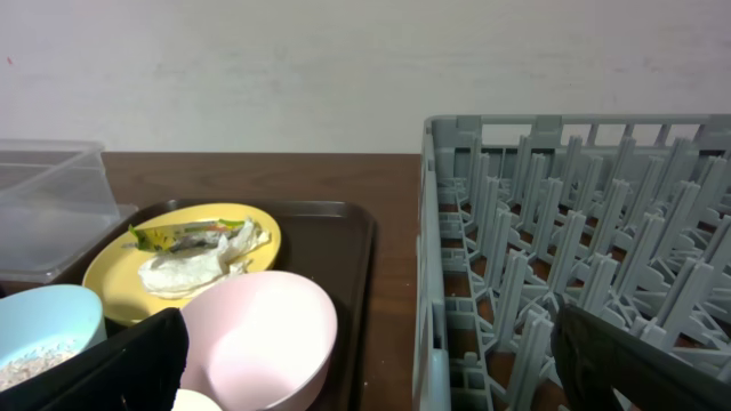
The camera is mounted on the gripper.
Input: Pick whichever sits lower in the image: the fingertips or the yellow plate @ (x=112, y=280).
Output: The fingertips
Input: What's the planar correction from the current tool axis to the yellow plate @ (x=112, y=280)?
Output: Left by 9.6 in, then down by 5.7 in
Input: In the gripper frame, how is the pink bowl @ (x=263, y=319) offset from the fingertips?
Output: Left by 3.1 in, then down by 5.3 in, then forward by 6.1 in
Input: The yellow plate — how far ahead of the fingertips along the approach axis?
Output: 8.7 in
